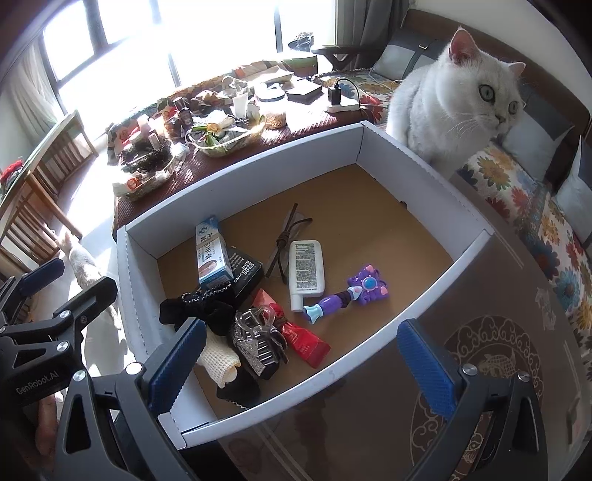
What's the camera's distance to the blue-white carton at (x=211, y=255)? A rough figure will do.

29 cm

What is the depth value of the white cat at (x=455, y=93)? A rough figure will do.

17 cm

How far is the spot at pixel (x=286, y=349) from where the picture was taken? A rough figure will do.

28 cm

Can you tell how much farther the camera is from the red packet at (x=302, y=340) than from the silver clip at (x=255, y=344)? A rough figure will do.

4 cm

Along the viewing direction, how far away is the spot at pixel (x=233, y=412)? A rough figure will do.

24 cm

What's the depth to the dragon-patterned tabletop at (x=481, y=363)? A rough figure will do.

25 cm

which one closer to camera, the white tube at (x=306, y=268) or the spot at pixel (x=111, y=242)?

the white tube at (x=306, y=268)

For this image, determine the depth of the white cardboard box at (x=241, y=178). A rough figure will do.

34 cm

